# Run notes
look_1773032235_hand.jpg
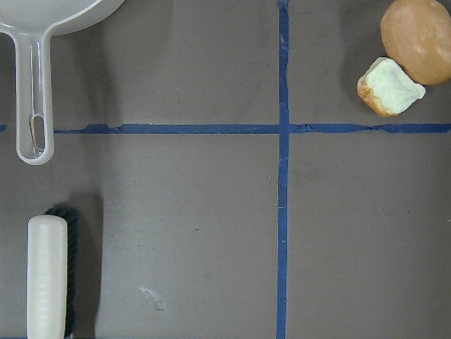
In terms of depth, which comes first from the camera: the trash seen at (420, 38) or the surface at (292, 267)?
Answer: Looks like the trash seen at (420, 38).
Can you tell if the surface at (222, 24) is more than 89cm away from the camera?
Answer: no
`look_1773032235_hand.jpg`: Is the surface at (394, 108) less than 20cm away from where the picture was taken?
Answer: no
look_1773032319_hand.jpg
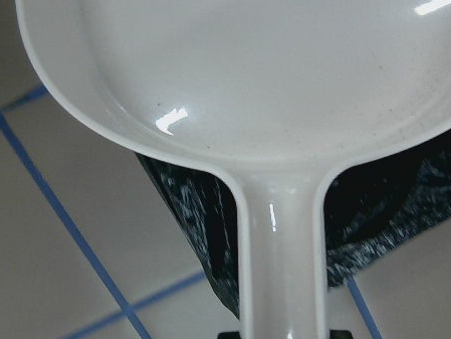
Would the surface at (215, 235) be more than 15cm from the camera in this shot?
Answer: yes
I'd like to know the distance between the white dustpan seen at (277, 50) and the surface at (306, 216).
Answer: Estimated: 10.2cm.
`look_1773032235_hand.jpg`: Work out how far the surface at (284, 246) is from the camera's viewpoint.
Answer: Estimated at 50.3cm.
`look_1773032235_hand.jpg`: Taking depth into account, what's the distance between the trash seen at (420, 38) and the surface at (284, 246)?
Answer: Looks like 24.7cm.
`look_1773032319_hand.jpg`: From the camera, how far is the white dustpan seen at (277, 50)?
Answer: Roughly 23.1cm.
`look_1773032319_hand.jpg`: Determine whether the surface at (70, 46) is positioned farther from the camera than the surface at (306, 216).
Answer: yes
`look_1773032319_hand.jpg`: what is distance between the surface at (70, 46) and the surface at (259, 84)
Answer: Approximately 8.8cm.
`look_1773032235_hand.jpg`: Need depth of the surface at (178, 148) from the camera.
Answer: 50.9cm, roughly.
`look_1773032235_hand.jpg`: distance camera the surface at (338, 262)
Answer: About 49.8cm from the camera.
